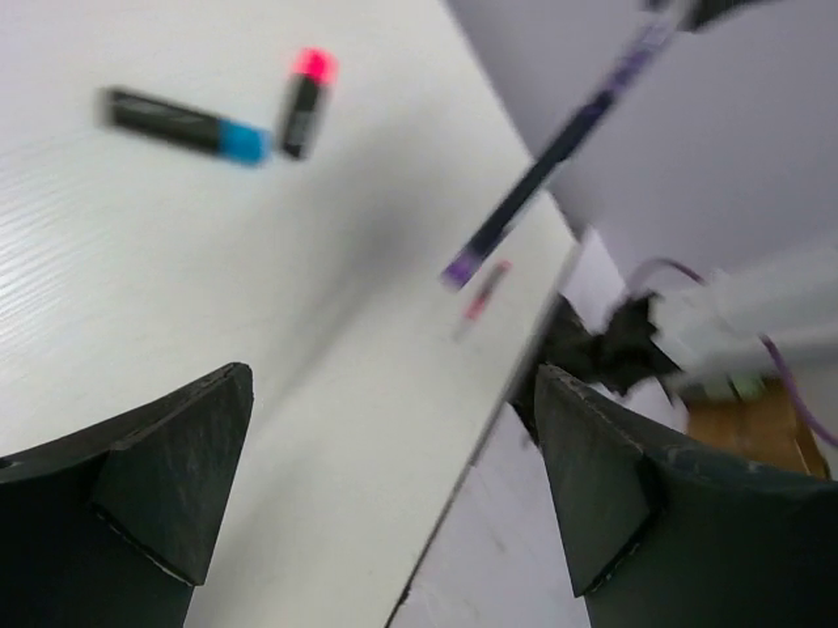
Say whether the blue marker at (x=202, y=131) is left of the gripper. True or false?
true

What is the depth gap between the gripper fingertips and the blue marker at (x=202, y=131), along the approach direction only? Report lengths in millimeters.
232 millimeters in the pointing direction.

